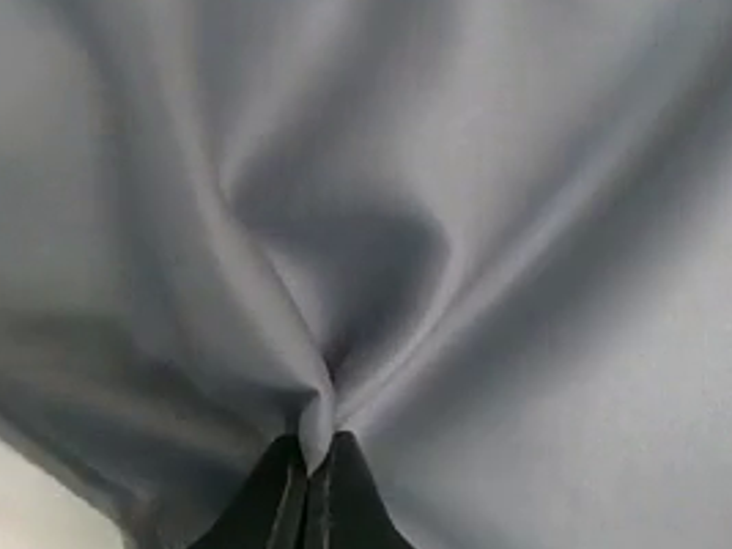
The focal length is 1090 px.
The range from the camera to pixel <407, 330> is 214 millimeters.
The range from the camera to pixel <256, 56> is 210 millimeters.
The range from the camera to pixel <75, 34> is 214 millimeters.
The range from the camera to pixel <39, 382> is 234 millimeters.
